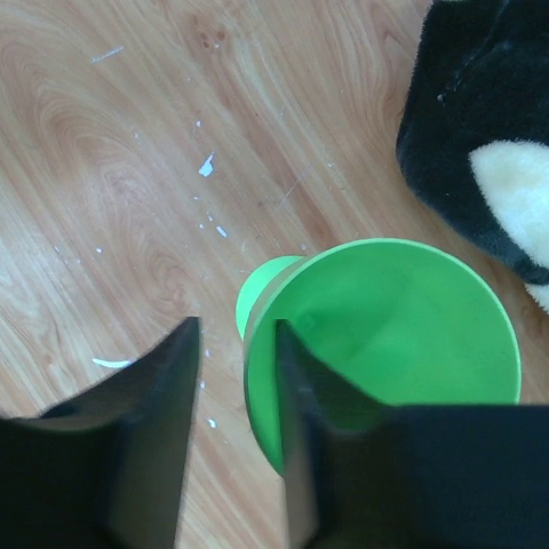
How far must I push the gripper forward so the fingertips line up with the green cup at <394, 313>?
0.01 m

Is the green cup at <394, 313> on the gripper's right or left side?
Right

